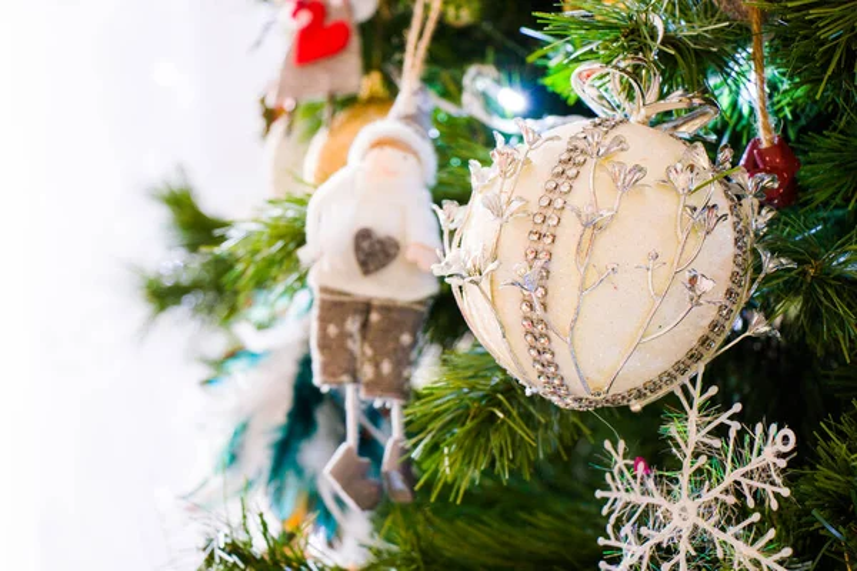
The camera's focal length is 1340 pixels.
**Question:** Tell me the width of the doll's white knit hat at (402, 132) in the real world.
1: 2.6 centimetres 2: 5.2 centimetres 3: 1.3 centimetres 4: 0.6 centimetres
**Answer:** 1: 2.6 centimetres

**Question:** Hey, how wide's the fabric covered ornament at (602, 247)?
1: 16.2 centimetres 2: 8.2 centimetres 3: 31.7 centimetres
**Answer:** 2: 8.2 centimetres

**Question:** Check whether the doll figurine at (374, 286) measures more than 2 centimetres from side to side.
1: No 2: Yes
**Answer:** 2: Yes

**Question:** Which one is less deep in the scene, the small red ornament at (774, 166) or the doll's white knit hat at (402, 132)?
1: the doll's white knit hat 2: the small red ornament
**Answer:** 2: the small red ornament

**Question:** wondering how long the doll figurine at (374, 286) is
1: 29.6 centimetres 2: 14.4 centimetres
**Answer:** 2: 14.4 centimetres

